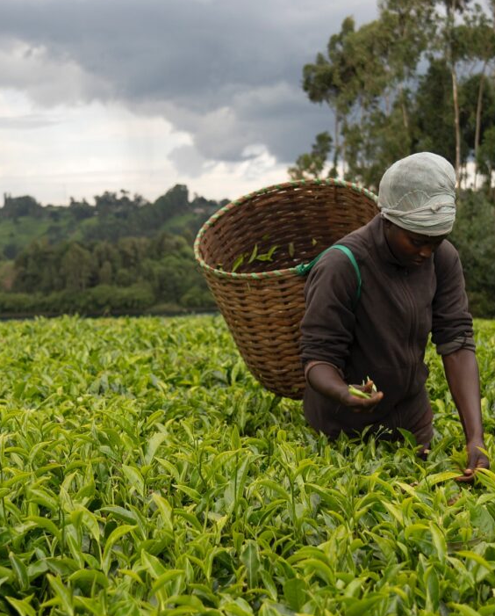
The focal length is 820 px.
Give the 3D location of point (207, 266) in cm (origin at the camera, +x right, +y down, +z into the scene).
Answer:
(-18, -19, 378)

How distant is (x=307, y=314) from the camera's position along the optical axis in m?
3.18

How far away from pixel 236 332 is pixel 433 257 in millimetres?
983

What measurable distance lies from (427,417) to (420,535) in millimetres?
1394

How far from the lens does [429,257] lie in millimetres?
3209

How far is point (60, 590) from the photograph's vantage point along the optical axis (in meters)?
1.81

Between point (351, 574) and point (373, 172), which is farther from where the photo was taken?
point (373, 172)

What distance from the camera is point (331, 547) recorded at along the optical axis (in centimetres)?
203

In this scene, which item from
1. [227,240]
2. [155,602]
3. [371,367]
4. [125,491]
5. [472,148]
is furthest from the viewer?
[472,148]

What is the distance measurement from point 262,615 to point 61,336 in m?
6.10

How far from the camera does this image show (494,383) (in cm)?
486

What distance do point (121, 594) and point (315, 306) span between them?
157cm

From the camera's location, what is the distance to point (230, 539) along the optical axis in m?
2.32

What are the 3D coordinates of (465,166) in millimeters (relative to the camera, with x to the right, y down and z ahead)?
(11114, -7206, 41991)

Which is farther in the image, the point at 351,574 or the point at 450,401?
the point at 450,401

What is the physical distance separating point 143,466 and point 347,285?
1.05 m

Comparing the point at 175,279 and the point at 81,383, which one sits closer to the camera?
the point at 81,383

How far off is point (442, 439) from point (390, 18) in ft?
144

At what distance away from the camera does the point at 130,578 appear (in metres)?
1.88

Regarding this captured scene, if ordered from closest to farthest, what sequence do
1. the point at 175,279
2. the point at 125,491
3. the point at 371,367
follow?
1. the point at 125,491
2. the point at 371,367
3. the point at 175,279

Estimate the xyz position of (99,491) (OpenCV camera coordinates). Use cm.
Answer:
(-46, 57, 256)

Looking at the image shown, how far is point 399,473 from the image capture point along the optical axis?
9.84 feet

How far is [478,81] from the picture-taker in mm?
40241
